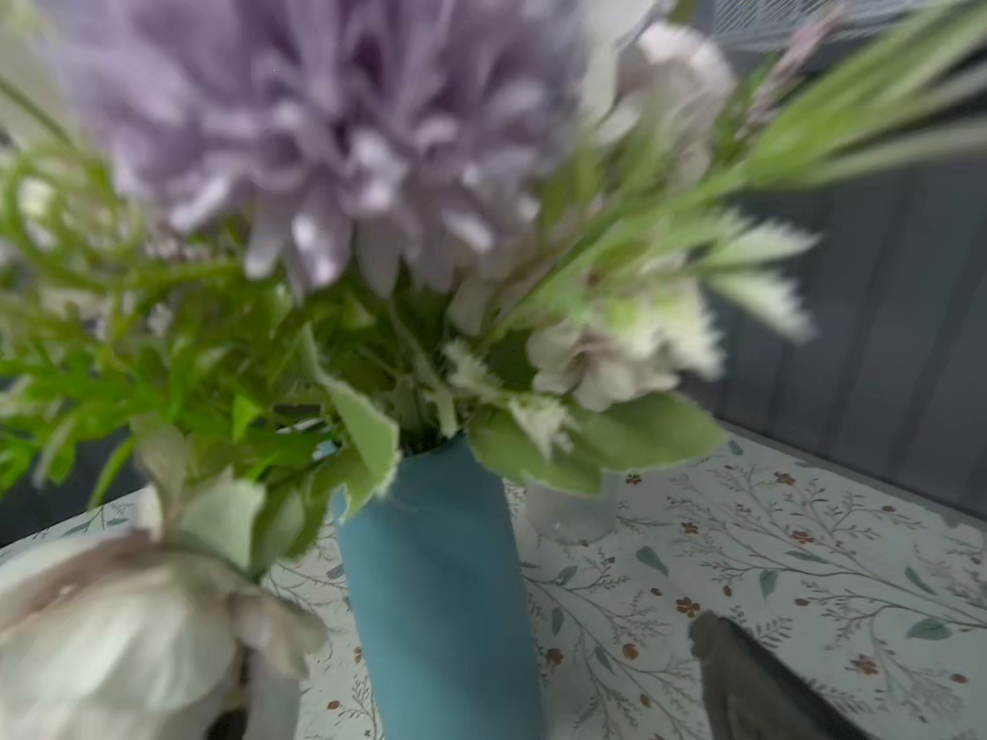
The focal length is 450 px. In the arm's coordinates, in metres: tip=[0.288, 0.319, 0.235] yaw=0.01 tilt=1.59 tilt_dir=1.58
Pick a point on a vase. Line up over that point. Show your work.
Vase: pixel (427, 542)
Going straight down, the gripper lands: below the picture
Gap right in the picture ≈ -0.022 m
Gap up in the picture ≈ 0.072 m
Picture right, in the arm's axes = (cos(yaw), sin(yaw)) = (cos(0.01), sin(0.01)) = (1.000, 0.010)
Picture up, in the arm's axes = (-sin(yaw), cos(yaw)) = (-0.010, 1.000)
Move = gap right · picture right + gap up · picture up = -0.022 · (1.000, 0.010) + 0.072 · (-0.010, 1.000) = (-0.023, 0.072) m
Target = tip + move = (0.288, 0.319) + (-0.023, 0.072) = (0.265, 0.391) m
Distance to move = √((-0.023)² + 0.072²) = 0.076 m
Lined up before the move (within 0.02 m)? 0.076 ≥ 0.02, so no
